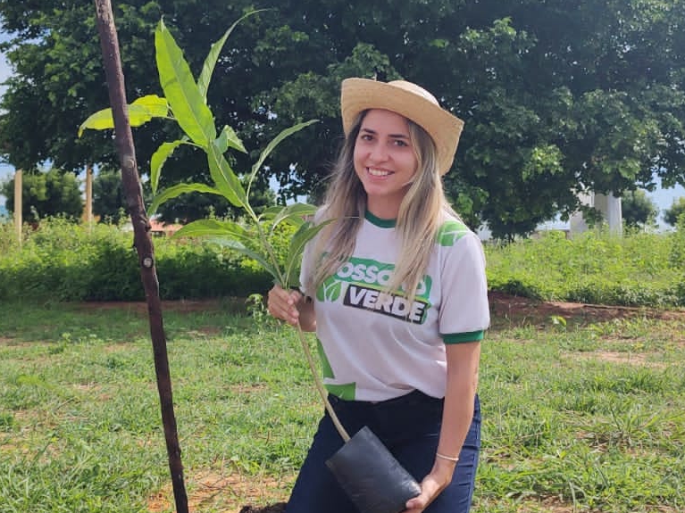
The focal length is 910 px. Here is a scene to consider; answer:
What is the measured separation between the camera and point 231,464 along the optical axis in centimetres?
445

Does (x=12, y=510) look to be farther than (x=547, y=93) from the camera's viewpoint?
No

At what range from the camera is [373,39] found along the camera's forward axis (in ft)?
41.4

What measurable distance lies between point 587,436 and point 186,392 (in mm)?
2652

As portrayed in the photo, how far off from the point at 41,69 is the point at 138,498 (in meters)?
10.4

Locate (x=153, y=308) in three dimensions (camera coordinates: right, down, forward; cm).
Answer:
(-54, 14, 257)

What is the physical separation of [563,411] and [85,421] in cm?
278

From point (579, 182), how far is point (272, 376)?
8409 mm

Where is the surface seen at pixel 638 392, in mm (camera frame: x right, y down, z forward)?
(1903, 869, 5960)

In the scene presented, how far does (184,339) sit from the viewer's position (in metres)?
9.22

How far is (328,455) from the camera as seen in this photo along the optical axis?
10.6ft

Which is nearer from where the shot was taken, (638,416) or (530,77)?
(638,416)

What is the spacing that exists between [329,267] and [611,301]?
11.2 meters

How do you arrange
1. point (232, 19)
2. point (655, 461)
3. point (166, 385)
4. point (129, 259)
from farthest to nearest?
point (129, 259) > point (232, 19) > point (655, 461) > point (166, 385)

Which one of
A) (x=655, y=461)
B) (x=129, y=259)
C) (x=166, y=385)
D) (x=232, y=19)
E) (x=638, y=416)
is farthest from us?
(x=129, y=259)

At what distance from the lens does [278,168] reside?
1431 centimetres

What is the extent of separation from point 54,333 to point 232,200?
8.04m

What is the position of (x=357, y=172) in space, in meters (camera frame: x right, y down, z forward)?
(0.05, -0.30, 3.19)

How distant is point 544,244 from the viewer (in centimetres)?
1794

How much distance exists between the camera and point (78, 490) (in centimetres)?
380

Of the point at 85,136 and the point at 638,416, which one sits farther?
the point at 85,136

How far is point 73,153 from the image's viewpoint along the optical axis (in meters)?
13.6

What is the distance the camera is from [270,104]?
12.6 m
